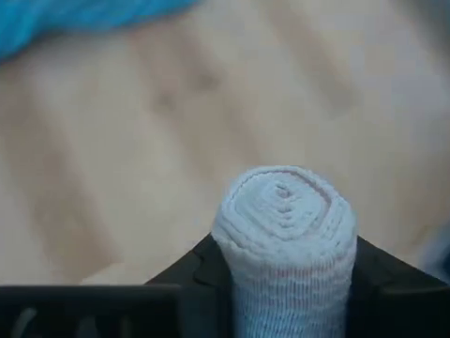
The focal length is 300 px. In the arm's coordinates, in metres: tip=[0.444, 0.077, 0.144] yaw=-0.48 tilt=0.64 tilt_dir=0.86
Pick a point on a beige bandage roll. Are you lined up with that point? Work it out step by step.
Beige bandage roll: at (284, 211)
Going straight down, the gripper lands at: (275, 222)
Gap right in the image ≈ -0.004 m
Gap up in the image ≈ 0.000 m
Image right, in the arm's axes = (cos(yaw), sin(yaw)) = (cos(-0.48), sin(-0.48)) = (0.887, -0.462)
Image up, in the arm's axes = (-sin(yaw), cos(yaw)) = (0.462, 0.887)
Move = gap right × image right + gap up × image up = -0.004 × (0.887, -0.462) + 0.000 × (0.462, 0.887) = (-0.004, 0.002) m
Goal = tip + move = (0.444, 0.077) + (-0.004, 0.002) = (0.440, 0.079) m
Length of the move = √((-0.004)² + 0.002²) = 0.004 m
Lined up (within 0.02 m)? 0.004 < 0.02, so yes
